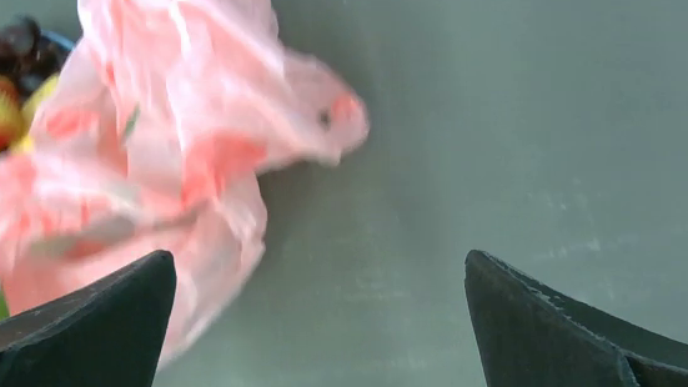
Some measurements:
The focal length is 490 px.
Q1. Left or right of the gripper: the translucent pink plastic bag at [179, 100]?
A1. left

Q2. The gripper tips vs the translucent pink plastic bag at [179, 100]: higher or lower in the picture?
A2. lower

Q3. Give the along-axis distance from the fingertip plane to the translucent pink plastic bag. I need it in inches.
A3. 4.2 inches

